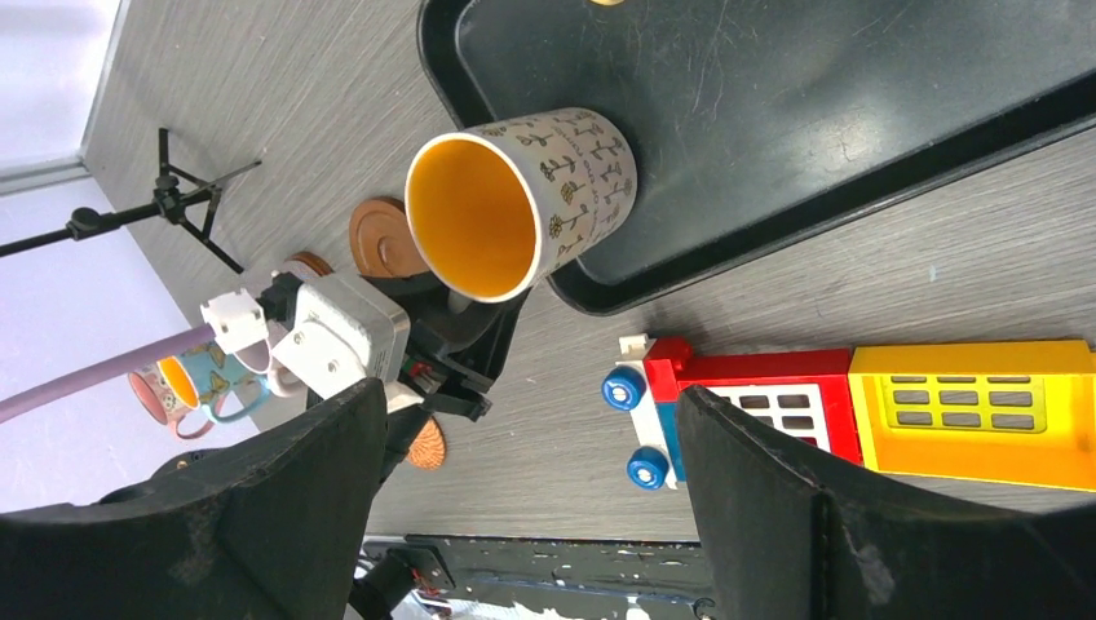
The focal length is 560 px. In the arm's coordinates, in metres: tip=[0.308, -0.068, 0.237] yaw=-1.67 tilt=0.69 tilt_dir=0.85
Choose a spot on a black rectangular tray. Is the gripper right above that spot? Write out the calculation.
Black rectangular tray: at (800, 110)
Where the gripper would land: (755, 191)
Error right in the picture ≈ 0.015 m
Error up in the picture ≈ 0.046 m
Picture right, in the arm's axes = (cos(yaw), sin(yaw)) = (cos(-1.67), sin(-1.67)) = (-0.099, -0.995)
Picture up, in the arm's axes = (-sin(yaw), cos(yaw)) = (0.995, -0.099)
Move = error right × picture right + error up × picture up = 0.015 × (-0.099, -0.995) + 0.046 × (0.995, -0.099) = (0.044, -0.019) m
New position = tip + move = (0.308, -0.068) + (0.044, -0.019) = (0.352, -0.087) m
Distance to move = √(0.044² + (-0.019)²) = 0.048 m
Lined up (within 0.02 m)? 0.048 ≥ 0.02, so no
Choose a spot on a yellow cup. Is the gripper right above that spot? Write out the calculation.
Yellow cup: at (508, 216)
Where the gripper would land: (755, 191)
Error right in the picture ≈ -0.130 m
Error up in the picture ≈ -0.022 m
Picture right, in the arm's axes = (cos(yaw), sin(yaw)) = (cos(-1.67), sin(-1.67)) = (-0.099, -0.995)
Picture up, in the arm's axes = (-sin(yaw), cos(yaw)) = (0.995, -0.099)
Move = error right × picture right + error up × picture up = -0.130 × (-0.099, -0.995) + (-0.022) × (0.995, -0.099) = (-0.009, 0.132) m
New position = tip + move = (0.308, -0.068) + (-0.009, 0.132) = (0.299, 0.064) m
Distance to move = √((-0.009)² + 0.132²) = 0.132 m
Lined up (within 0.02 m)? 0.132 ≥ 0.02, so no
